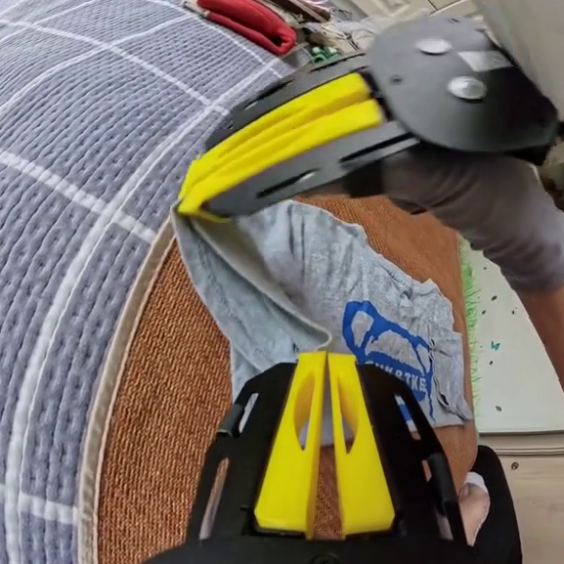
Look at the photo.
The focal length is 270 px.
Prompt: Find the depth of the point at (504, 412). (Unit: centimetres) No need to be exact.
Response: I'd say 171 cm.

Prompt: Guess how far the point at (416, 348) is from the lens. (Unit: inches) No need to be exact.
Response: I'd estimate 25 in.

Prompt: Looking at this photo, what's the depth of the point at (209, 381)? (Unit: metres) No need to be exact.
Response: The depth is 0.32 m.

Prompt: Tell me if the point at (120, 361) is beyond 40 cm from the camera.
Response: no

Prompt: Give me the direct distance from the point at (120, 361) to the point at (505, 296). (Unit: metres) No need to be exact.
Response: I get 3.09 m.

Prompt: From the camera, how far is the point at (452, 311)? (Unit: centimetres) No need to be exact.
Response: Estimated at 87 cm.

